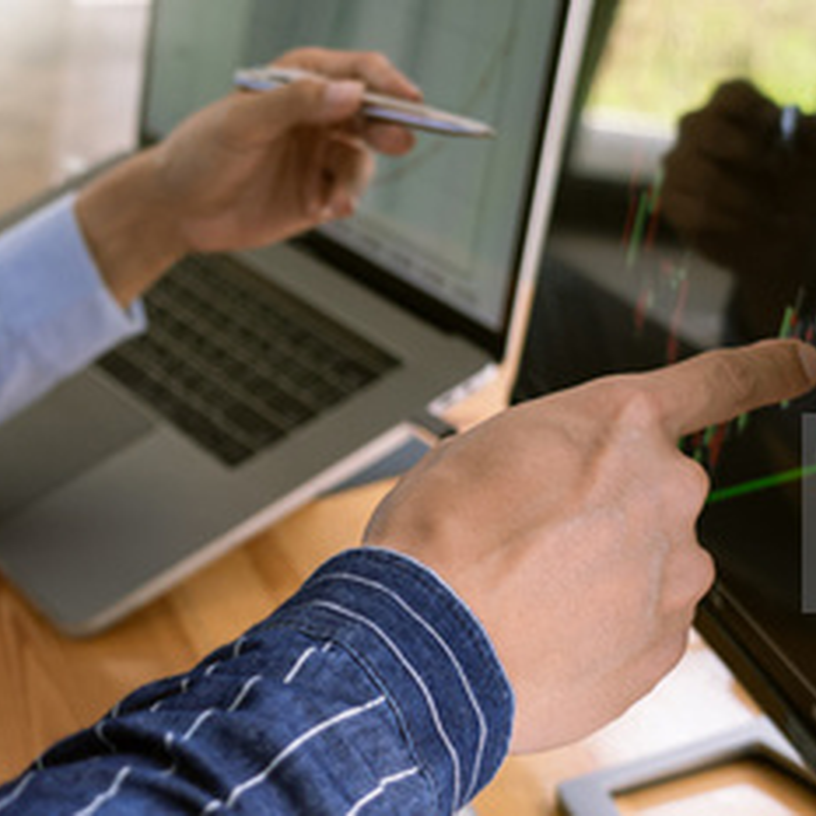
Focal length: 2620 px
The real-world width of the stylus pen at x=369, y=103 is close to 0.01 m.
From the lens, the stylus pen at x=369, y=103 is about 1.23 m away.
